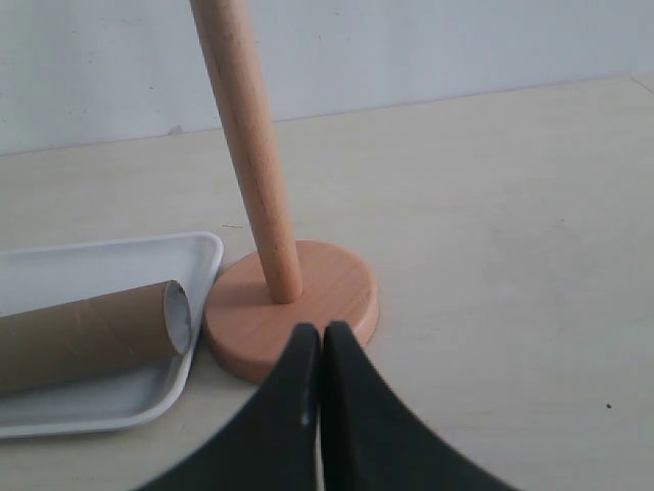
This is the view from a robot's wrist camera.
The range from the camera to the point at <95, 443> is 0.313m.
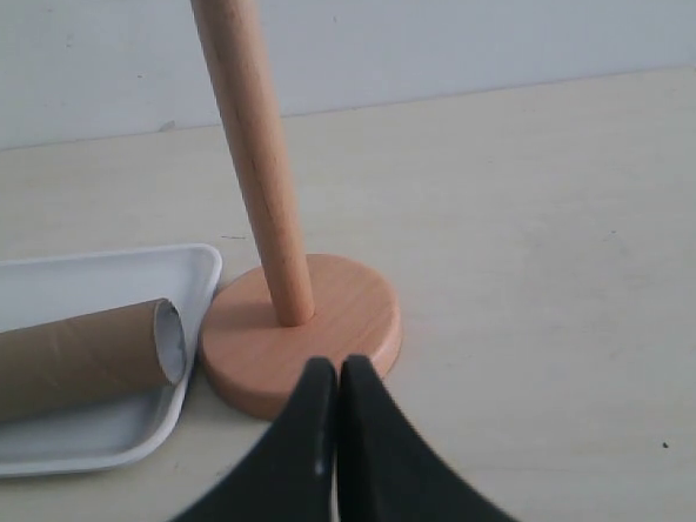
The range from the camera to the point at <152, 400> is 0.349m.
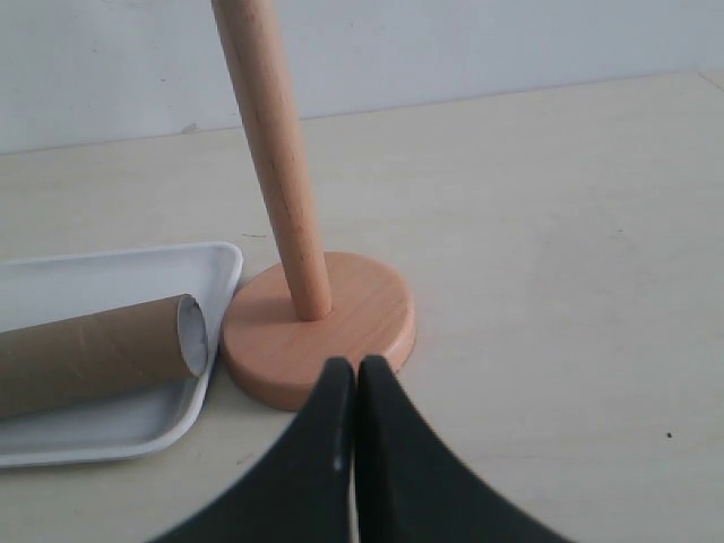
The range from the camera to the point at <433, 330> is 0.366m.
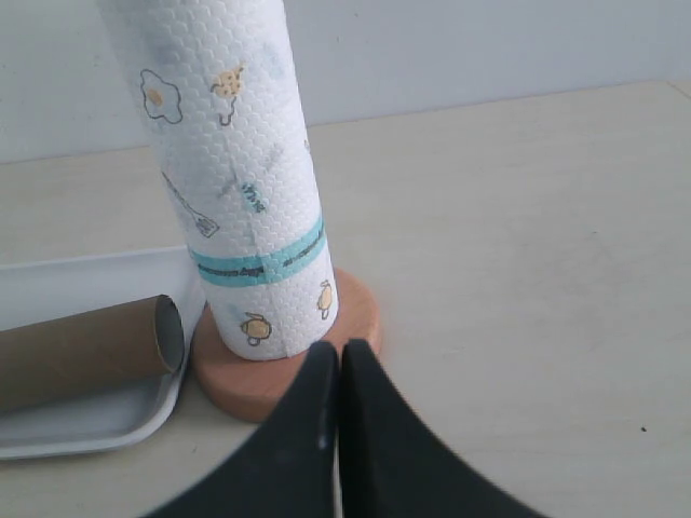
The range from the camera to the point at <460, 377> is 0.329m.
